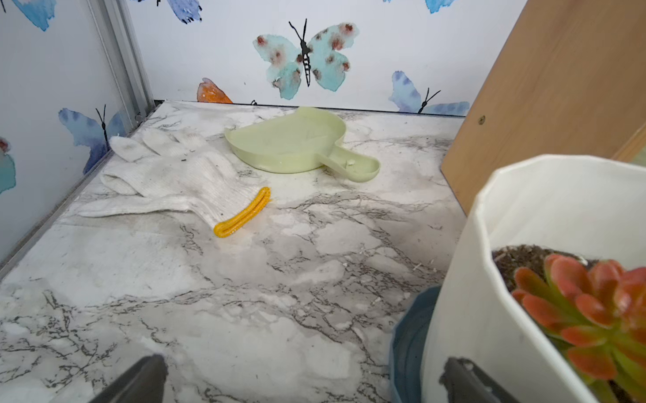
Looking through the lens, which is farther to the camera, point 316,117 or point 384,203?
point 316,117

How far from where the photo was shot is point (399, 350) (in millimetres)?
187

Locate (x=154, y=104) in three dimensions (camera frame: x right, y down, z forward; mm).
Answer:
(-279, -150, 473)

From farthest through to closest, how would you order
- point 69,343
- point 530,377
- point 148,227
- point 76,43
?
point 76,43, point 148,227, point 69,343, point 530,377

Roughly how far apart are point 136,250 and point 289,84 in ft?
1.113

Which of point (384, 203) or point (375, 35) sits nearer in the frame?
point (384, 203)

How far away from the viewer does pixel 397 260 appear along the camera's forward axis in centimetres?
26.1

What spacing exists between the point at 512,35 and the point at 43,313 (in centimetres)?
43.2

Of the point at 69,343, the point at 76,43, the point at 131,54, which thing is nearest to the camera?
the point at 69,343

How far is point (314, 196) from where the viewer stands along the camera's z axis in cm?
31.1

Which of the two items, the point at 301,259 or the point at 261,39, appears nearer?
the point at 301,259

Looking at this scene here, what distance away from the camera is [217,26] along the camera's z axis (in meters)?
0.421

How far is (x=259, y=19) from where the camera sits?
42.0 centimetres

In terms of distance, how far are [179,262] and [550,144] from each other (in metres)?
0.297

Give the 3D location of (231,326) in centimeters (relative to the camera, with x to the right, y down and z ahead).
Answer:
(-6.4, 8.2, 20.2)

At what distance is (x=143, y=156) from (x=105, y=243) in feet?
0.381

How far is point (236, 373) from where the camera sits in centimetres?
18.2

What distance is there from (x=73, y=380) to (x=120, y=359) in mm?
25

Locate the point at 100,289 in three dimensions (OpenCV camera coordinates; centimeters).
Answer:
(-16.8, 6.2, 21.1)

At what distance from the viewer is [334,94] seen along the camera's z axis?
49.7 cm

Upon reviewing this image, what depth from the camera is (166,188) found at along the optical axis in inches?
11.03

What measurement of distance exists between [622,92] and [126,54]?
530mm

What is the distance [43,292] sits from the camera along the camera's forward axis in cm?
20.5
